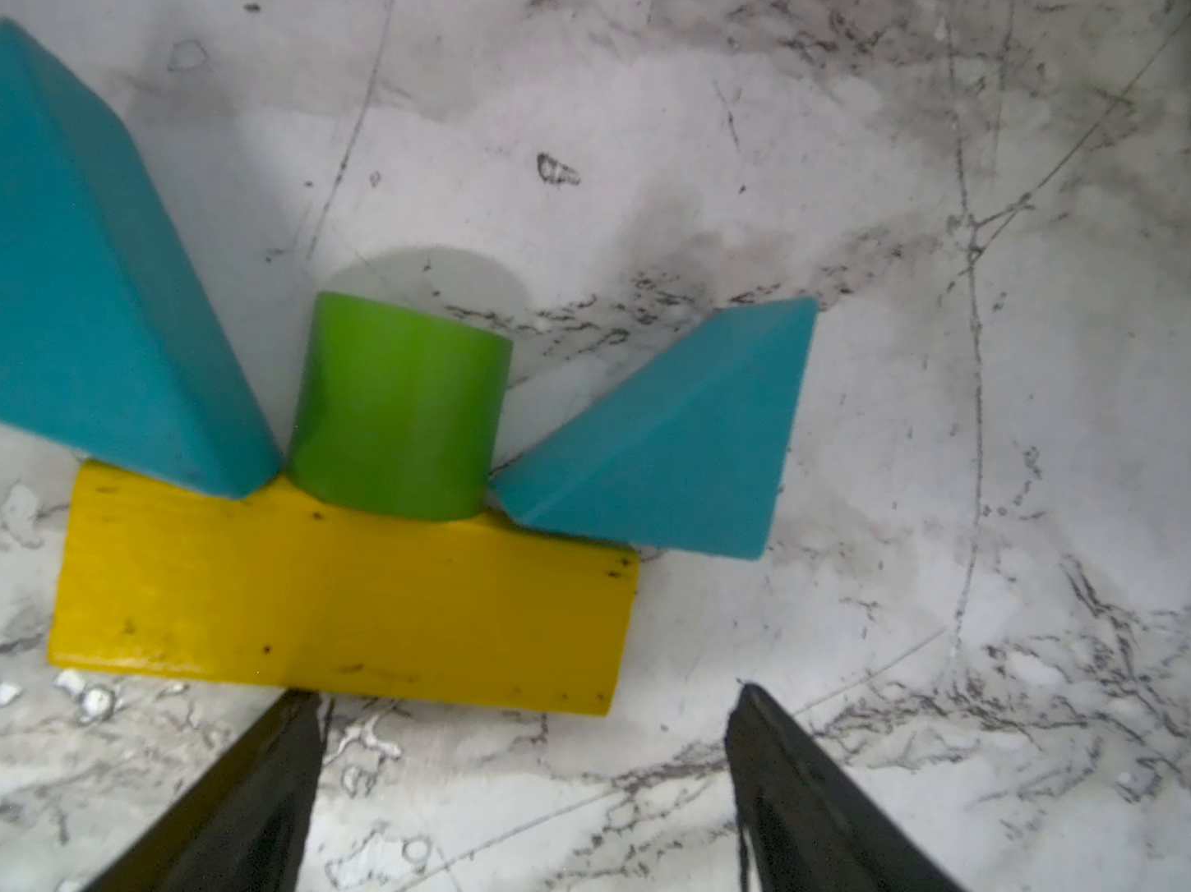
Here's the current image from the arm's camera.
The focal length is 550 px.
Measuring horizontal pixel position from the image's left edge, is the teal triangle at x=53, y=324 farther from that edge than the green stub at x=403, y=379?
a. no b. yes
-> a
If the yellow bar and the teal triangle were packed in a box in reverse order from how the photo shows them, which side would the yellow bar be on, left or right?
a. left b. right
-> a
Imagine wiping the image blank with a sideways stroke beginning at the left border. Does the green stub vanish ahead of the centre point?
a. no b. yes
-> b
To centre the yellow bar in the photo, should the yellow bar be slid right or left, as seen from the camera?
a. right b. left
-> a
